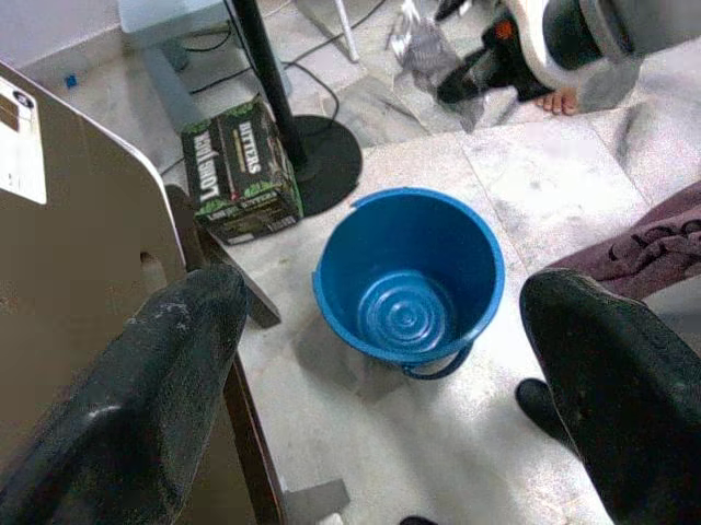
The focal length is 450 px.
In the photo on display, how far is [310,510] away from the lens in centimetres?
52.4

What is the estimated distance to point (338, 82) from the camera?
43.57 inches

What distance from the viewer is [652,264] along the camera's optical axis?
0.58m

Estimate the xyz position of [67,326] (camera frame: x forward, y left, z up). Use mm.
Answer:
(211, 137, -30)

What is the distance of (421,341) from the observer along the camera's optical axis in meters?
0.81

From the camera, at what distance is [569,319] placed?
0.08 metres

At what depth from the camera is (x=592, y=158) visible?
3.131 ft

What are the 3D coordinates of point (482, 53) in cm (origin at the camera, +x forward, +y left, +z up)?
(29.3, -8.6, 14.0)

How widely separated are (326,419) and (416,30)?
64.8 centimetres

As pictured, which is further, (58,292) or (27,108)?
(27,108)

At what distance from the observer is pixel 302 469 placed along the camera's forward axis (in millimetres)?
750

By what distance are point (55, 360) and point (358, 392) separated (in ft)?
2.11

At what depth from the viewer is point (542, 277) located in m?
0.10

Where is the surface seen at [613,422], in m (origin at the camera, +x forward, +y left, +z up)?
(0.070, -0.041, -0.025)

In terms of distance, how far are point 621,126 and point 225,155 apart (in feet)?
2.82

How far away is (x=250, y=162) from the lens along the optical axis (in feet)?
2.77

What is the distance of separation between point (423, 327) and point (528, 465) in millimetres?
281

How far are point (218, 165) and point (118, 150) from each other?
524mm

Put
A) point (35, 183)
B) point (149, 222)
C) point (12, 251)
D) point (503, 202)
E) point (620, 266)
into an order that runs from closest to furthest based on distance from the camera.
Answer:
1. point (12, 251)
2. point (35, 183)
3. point (149, 222)
4. point (620, 266)
5. point (503, 202)

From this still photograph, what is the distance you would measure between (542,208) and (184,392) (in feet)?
3.12

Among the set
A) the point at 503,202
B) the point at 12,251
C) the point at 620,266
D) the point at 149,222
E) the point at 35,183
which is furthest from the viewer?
the point at 503,202

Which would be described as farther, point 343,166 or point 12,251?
point 343,166
